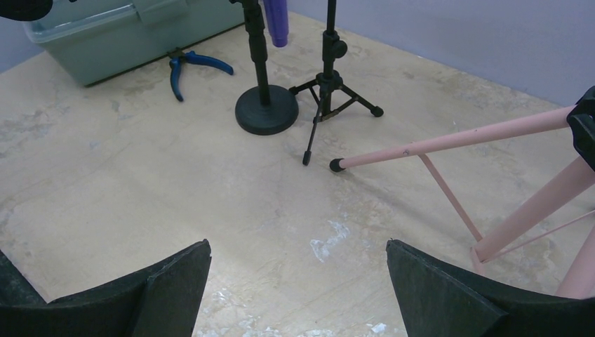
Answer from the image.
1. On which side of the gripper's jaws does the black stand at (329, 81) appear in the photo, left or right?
right
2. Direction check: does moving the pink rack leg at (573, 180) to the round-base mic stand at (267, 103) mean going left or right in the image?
left
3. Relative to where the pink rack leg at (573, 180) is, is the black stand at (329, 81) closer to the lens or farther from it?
farther
